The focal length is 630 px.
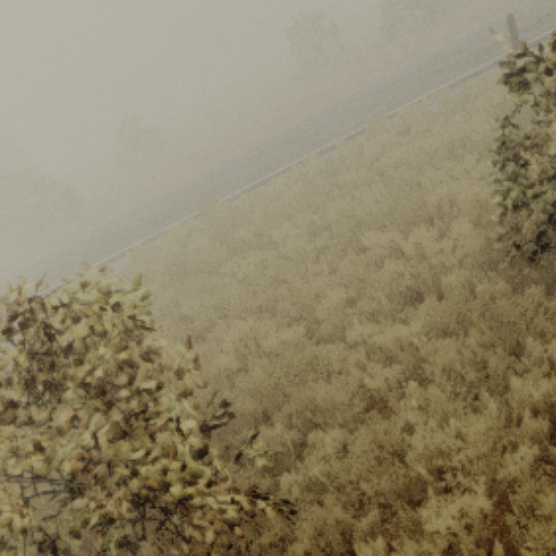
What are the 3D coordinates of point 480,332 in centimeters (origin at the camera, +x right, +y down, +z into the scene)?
(207, 60, 653)

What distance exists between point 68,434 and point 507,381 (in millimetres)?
3842

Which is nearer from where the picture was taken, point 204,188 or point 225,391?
point 225,391

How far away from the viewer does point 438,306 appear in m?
7.10

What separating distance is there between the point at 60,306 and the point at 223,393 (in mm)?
3203

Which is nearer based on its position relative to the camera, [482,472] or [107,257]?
[482,472]

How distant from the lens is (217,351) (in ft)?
27.7

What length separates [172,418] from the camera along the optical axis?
4350 millimetres

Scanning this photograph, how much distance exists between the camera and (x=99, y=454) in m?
4.04

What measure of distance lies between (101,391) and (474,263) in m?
5.07

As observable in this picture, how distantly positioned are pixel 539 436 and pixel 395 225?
18.1 feet

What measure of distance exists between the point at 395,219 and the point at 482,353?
4.06 metres

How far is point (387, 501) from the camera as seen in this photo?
16.6 ft

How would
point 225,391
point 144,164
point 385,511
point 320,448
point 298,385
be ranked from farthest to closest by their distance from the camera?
point 144,164 > point 225,391 > point 298,385 > point 320,448 > point 385,511

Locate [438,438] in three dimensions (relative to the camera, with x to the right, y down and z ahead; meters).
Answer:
(1.31, 1.32, 4.99)

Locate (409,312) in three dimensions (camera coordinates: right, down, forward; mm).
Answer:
(1595, 474, 7795)

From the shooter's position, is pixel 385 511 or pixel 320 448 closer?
pixel 385 511

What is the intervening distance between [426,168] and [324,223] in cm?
212

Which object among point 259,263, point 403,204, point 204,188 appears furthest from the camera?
point 204,188

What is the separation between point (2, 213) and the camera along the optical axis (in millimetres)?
33538

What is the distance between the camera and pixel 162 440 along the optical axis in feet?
14.4

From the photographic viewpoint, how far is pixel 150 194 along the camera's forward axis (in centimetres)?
2762

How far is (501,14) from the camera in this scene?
26.5m
